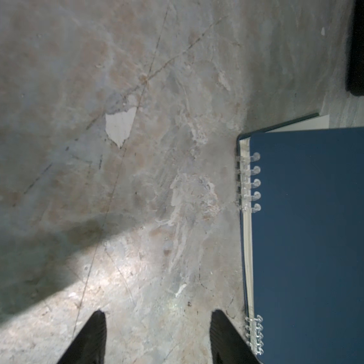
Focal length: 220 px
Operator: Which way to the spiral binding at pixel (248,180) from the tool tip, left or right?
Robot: right
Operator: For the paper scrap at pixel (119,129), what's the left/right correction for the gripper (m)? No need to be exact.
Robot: left: 0.02
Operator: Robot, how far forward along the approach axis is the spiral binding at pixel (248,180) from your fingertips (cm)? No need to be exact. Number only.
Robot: 10
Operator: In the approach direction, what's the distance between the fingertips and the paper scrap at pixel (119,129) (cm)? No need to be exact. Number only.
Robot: 5
